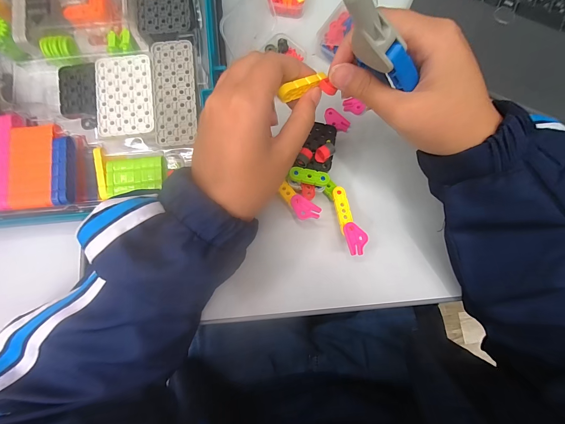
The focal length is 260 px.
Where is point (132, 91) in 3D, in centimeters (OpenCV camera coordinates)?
(-13.7, -11.0, 23.9)

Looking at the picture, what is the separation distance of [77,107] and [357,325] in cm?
44.3

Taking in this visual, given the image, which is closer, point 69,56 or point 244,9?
point 69,56

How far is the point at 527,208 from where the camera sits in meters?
0.176

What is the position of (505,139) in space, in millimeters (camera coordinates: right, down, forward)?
(139, -45, 162)

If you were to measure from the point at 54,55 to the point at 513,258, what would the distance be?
0.431 m

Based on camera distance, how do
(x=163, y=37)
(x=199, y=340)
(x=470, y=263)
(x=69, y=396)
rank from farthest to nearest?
(x=199, y=340)
(x=163, y=37)
(x=470, y=263)
(x=69, y=396)

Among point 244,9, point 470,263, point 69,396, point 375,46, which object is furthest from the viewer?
point 244,9

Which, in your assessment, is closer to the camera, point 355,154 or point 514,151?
point 514,151

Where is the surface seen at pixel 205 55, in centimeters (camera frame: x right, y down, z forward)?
(-7.3, -14.8, 24.6)

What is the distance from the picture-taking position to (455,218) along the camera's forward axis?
20.3 cm

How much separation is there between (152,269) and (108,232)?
33 mm

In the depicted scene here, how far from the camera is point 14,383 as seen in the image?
181 millimetres

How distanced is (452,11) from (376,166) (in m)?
0.197

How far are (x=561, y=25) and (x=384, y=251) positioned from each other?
0.320 metres

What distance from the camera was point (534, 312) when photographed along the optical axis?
0.695 ft

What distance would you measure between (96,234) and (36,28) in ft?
0.793

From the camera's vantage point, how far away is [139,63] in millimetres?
241

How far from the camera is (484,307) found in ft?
0.757

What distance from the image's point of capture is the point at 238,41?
0.969 feet

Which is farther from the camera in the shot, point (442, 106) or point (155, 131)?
point (155, 131)

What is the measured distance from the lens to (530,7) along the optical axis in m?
0.289

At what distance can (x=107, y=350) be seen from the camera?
0.596 feet
